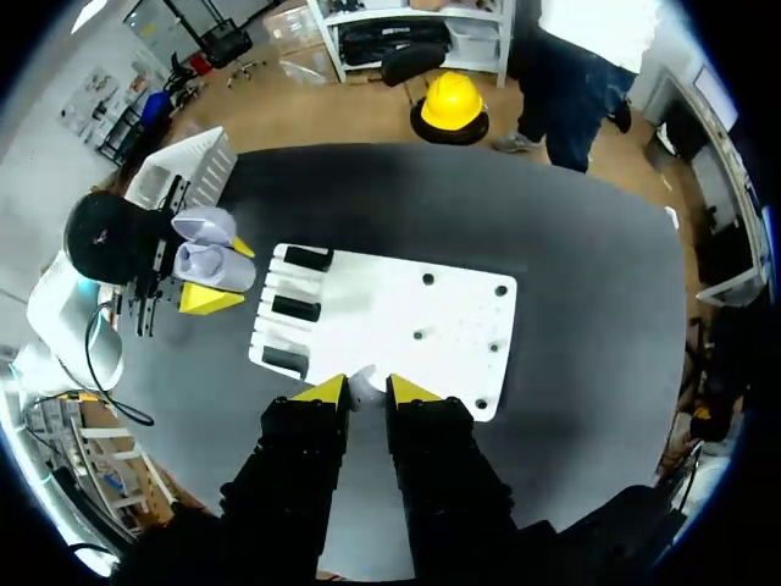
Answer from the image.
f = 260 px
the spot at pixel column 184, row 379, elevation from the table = 0.0 in
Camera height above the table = 11.0 in
